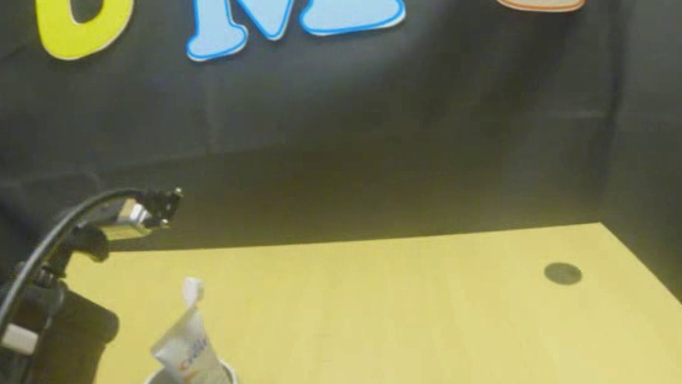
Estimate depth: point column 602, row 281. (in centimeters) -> Approx. 41.8 centimeters.
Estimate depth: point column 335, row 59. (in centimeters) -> Approx. 54.2 centimeters.
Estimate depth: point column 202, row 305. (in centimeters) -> Approx. 49.3 centimeters.
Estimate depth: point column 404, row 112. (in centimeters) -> Approx. 55.0 centimeters.
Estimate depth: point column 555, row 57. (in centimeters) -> Approx. 47.1 centimeters.
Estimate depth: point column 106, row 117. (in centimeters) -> Approx. 65.0 centimeters.
